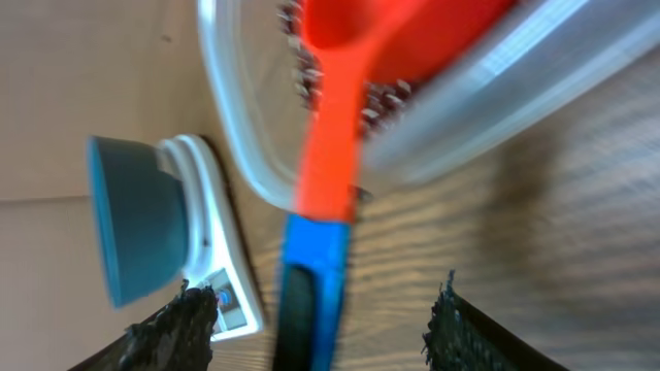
Where along the depth axis is point [388, 199], counting from the camera?
(A) 80.9 cm
(B) 28.7 cm
(C) 48.2 cm
(D) 17.1 cm
Answer: (D) 17.1 cm
Which is the more distant of point [42, 322] and point [246, 344]?
(A) point [246, 344]
(B) point [42, 322]
Answer: (B) point [42, 322]
Which object, point [530, 200] or point [493, 351], has more distance to the camera?
(A) point [530, 200]
(B) point [493, 351]
Answer: (A) point [530, 200]
What distance separates point [530, 200] from point [493, 351]?
(A) 3.3 cm
(B) 7.3 cm
(C) 0.7 cm
(D) 1.5 cm
Answer: (B) 7.3 cm
Say the depth of point [40, 284].
(A) 121.9 cm
(B) 171.5 cm
(C) 61.6 cm
(D) 86.7 cm
Answer: (D) 86.7 cm
depth from camera for point [186, 322]
(A) 16.2 cm
(B) 11.0 cm
(C) 7.4 cm
Answer: (C) 7.4 cm
